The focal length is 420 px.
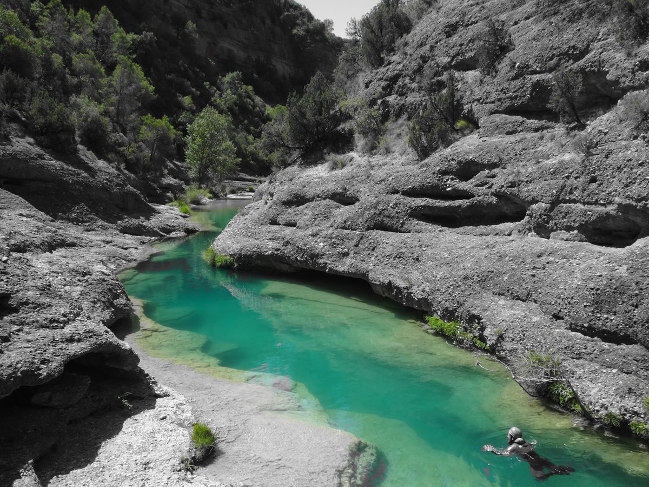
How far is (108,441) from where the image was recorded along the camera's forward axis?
771 centimetres

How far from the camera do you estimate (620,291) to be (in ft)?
29.9

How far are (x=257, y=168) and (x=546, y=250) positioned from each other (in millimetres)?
68867

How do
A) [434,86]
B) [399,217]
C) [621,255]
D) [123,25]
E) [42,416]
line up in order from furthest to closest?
[123,25]
[434,86]
[399,217]
[621,255]
[42,416]

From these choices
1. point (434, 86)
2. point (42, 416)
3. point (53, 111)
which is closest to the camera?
point (42, 416)

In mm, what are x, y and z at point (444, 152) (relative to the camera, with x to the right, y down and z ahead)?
(4627, -3520, 16406)

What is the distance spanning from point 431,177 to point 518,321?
276 inches

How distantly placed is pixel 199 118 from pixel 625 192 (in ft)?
202

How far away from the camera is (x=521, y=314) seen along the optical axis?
10.8 metres

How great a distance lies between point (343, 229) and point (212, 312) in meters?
6.23

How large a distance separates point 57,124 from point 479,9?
23563mm

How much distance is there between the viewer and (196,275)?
68.5 feet

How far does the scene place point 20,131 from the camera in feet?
77.3

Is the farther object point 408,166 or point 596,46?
point 408,166

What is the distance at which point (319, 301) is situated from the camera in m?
16.9

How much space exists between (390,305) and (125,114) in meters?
42.9

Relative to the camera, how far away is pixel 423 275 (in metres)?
14.1

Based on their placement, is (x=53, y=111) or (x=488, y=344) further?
(x=53, y=111)

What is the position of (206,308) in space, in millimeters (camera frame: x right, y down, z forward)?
(-4587, 2520, 16562)

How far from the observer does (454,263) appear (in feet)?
44.0

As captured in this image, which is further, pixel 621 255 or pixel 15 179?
pixel 15 179

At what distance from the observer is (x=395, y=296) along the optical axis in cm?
1494

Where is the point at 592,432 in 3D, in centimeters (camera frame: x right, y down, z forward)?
(516, 363, 817)
